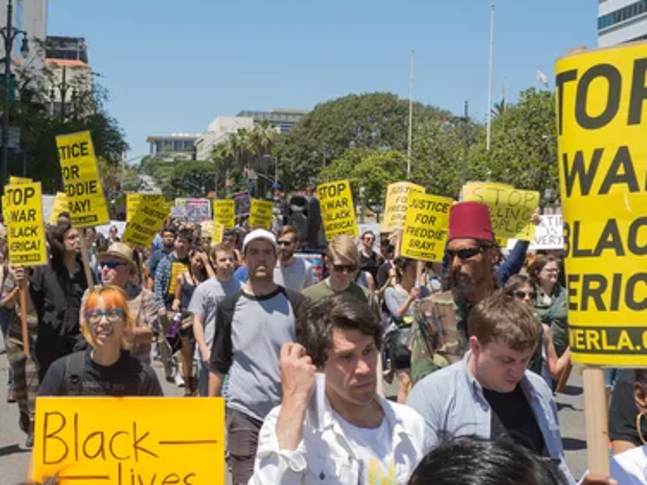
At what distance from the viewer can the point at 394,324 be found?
10.3 metres

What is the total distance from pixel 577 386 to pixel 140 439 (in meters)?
11.0

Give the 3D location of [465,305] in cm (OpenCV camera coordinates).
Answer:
(72, 32, 555)

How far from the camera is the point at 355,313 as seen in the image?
11.9ft

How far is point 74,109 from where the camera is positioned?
189 ft

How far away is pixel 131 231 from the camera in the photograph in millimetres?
13679

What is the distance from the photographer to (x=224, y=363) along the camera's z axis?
252 inches

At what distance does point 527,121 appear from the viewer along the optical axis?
141 ft

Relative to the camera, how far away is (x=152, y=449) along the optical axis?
4453mm

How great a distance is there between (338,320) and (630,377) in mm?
1519

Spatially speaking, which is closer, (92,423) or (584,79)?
(584,79)

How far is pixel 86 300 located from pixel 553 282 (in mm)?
6177

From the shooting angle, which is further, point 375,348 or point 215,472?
point 215,472

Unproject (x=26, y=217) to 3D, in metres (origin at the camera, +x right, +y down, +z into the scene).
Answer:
(-2.69, -0.23, 9.69)

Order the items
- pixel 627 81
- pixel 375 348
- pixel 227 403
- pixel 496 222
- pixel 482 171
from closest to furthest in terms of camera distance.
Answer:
pixel 627 81, pixel 375 348, pixel 227 403, pixel 496 222, pixel 482 171

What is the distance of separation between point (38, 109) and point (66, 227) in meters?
42.5

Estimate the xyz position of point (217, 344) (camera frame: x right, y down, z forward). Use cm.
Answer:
(-63, 61, 644)

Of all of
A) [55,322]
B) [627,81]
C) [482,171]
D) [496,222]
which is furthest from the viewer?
[482,171]

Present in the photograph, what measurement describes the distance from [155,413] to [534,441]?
61.1 inches

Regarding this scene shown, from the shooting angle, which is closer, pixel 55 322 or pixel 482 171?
pixel 55 322

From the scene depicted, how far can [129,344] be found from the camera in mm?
5375

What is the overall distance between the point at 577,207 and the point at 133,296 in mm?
6760

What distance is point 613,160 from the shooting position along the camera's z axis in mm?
3033
